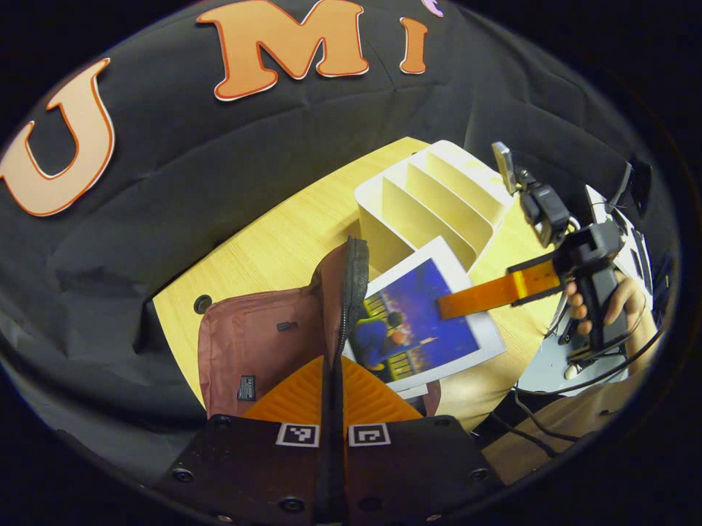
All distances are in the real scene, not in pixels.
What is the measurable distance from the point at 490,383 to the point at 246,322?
484 mm

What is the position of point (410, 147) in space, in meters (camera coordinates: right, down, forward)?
(0.253, -0.524, 0.822)

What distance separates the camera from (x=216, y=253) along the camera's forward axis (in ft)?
1.84

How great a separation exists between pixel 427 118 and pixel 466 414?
1178 millimetres

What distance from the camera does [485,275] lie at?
48.8 cm

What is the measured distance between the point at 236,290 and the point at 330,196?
1.293 ft

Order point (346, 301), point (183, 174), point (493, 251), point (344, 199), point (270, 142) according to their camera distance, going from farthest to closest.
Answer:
point (344, 199)
point (493, 251)
point (270, 142)
point (183, 174)
point (346, 301)

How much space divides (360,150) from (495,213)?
1.660 feet

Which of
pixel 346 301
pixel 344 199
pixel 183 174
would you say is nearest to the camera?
pixel 346 301

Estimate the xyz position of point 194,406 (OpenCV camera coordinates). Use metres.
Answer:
(-0.363, 0.398, 0.367)

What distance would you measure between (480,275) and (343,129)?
1.840 ft

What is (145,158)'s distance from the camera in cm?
24.7

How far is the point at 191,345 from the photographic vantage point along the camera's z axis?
41.2 centimetres

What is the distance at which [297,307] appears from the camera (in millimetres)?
377

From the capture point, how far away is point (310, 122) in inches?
18.10

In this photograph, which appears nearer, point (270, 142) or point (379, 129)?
point (270, 142)

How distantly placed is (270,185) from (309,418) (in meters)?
0.59

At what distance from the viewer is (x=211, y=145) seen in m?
0.34

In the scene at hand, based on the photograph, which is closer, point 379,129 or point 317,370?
point 317,370

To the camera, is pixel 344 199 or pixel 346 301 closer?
pixel 346 301

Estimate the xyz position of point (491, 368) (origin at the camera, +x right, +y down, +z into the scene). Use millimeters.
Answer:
(292, 235, 365)

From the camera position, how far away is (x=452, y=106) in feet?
2.53

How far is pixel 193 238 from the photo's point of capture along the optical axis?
1.534 ft
